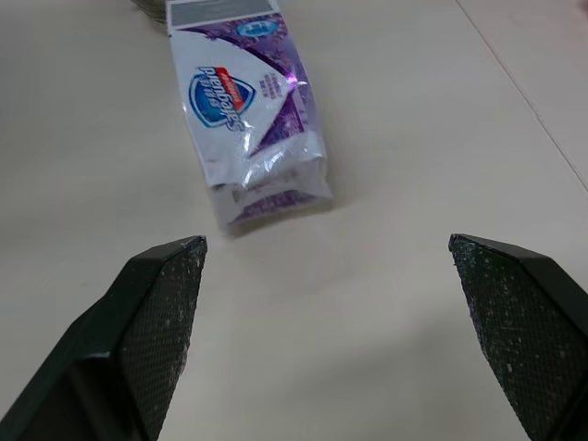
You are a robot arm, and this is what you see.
The estimated distance from the pack near 245,123 to the point at 225,37 is 5 cm.
The scene depth at the point at 225,37 is 18 cm.
As far as I can tell, the point at 347,193 is 18 cm from the camera.
When the pack near 245,123 and the point at 169,17 are compared by camera distance, the farther is the point at 169,17.
From the viewpoint of this photo, the point at 193,123 is 16 cm away.
The estimated depth of the point at 258,53 from the camera is 17 cm.
The point at 535,259 lies at roughly 7 cm from the camera.
The distance separating the point at 169,17 and the point at 169,247 is roughly 15 cm.
